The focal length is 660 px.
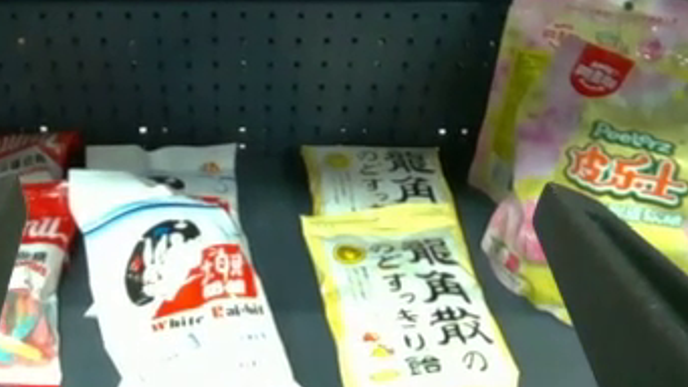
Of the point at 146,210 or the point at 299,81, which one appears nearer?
the point at 146,210

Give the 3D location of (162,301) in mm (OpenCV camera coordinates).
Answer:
(-125, 75, 442)

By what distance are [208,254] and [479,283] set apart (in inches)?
8.74

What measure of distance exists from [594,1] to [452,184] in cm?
18.6

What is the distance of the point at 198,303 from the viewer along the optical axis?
43.7cm

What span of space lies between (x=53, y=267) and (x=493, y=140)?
0.377 m

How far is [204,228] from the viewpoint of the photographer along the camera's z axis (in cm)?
46.5

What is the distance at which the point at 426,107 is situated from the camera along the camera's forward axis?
0.621m

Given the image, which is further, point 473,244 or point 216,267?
point 473,244

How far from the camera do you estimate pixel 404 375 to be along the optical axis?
0.451m

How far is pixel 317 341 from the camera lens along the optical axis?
0.478 m

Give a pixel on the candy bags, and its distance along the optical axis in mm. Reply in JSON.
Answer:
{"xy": [186, 293], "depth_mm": 442}

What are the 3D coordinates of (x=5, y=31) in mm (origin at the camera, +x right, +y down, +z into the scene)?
(-276, -134, 512)

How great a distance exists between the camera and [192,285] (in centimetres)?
44.4

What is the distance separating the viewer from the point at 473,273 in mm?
541

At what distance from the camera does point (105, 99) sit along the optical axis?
0.570 meters

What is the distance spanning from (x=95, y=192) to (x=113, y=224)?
0.032 meters
